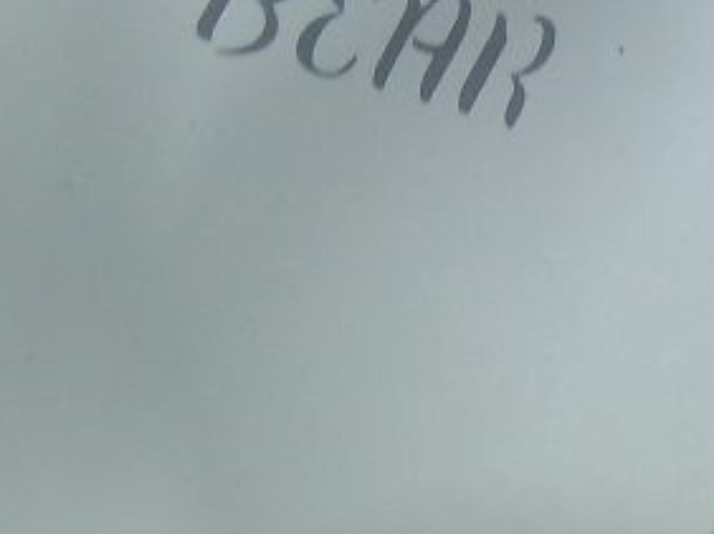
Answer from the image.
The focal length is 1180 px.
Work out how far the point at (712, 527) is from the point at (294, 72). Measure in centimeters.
14.7 centimeters
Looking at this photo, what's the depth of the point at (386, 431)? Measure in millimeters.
263 millimeters
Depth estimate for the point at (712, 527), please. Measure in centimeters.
27.8 centimeters
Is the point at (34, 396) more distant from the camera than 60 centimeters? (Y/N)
N
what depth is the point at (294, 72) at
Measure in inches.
10.8 inches
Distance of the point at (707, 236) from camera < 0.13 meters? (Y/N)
N
